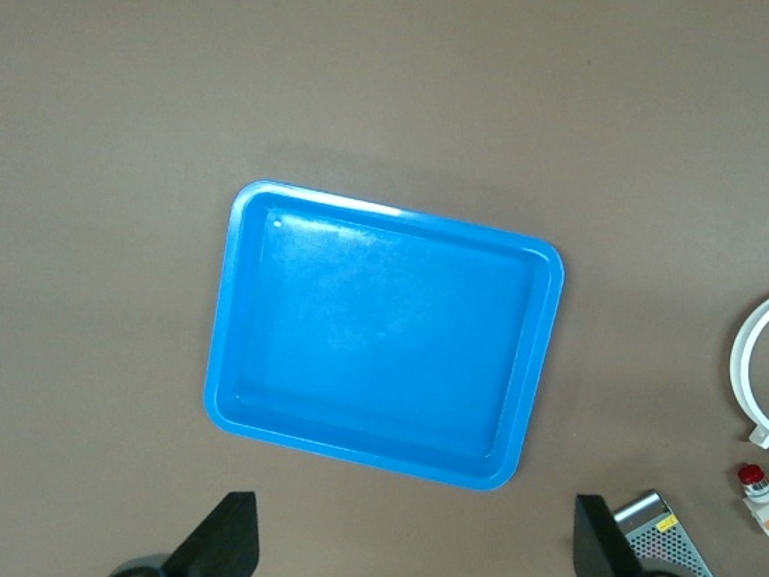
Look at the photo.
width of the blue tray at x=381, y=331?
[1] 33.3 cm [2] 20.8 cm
1
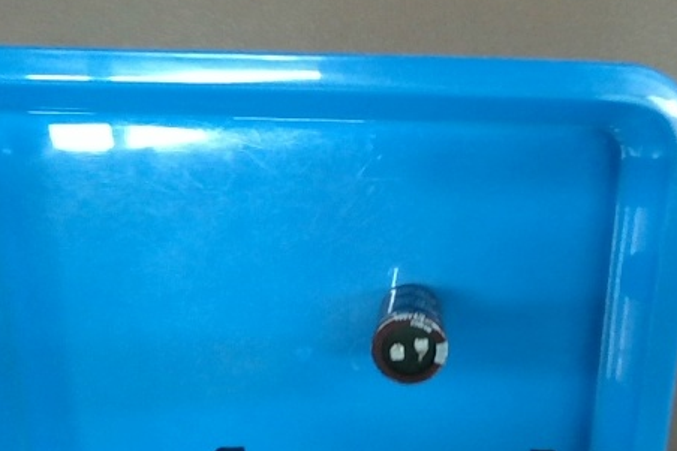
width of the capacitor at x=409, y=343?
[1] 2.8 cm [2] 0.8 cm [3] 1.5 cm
1
